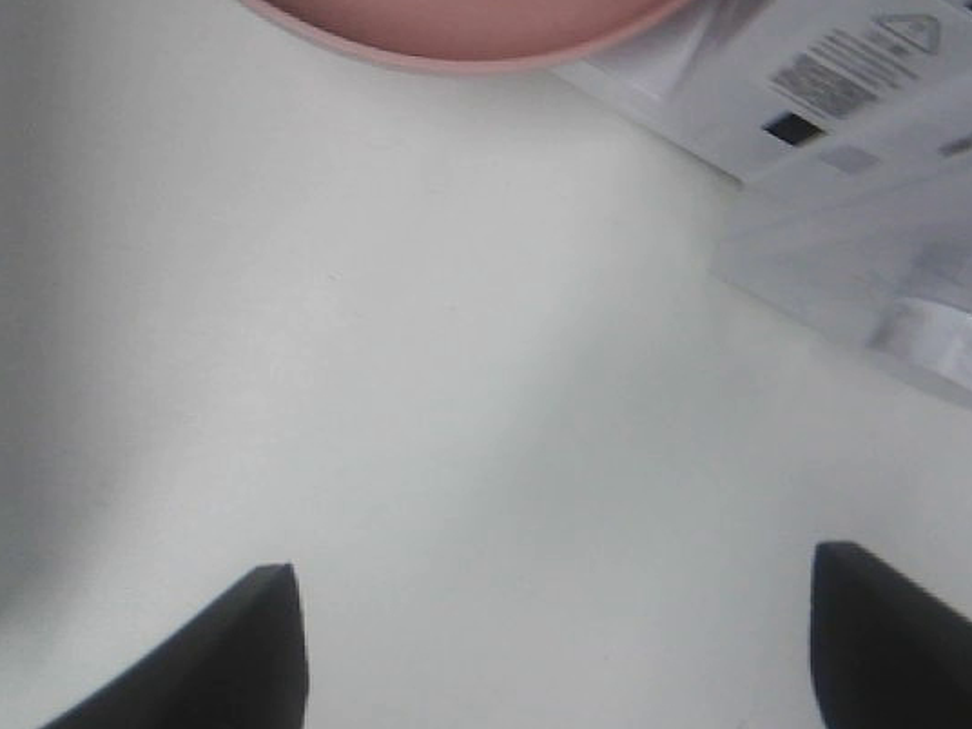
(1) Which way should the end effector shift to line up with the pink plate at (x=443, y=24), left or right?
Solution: Left
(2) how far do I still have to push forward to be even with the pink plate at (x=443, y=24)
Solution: ~8.2 in
